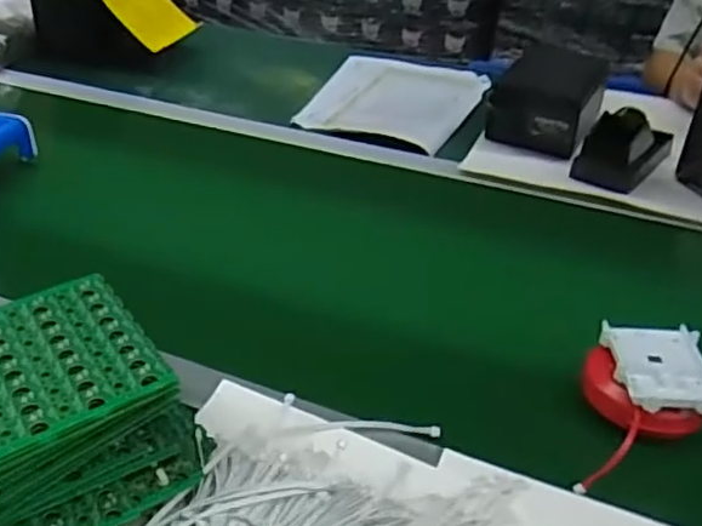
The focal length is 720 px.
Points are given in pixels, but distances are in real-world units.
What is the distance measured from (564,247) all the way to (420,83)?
36.6cm

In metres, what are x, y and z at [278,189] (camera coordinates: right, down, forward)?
(-0.112, -0.113, 1.108)

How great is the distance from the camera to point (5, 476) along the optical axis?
36.7 cm

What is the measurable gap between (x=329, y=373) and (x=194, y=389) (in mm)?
540

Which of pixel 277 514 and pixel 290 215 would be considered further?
pixel 290 215

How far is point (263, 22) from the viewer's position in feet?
8.699

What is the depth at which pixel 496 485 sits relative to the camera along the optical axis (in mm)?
493

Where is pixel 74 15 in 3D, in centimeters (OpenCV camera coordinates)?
(-44.7, -40.2, 114.1)

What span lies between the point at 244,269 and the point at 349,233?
184 mm

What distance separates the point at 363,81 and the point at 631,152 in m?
0.429

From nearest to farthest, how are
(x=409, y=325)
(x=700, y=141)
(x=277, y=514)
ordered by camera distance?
(x=277, y=514), (x=700, y=141), (x=409, y=325)

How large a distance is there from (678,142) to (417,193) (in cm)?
33.6

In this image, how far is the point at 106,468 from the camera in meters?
0.422

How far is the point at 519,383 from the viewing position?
3.253 ft

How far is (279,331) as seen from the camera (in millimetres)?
1107

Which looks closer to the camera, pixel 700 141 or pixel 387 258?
pixel 700 141

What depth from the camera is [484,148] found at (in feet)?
3.147

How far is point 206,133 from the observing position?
3.674 feet

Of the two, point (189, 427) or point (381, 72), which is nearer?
point (189, 427)

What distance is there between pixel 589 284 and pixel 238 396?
57.4 centimetres

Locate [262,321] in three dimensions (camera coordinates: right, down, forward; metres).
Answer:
(-0.138, 0.092, 1.117)

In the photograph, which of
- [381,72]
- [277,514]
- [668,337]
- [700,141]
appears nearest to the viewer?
[277,514]

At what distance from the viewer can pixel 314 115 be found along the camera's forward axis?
1010 mm
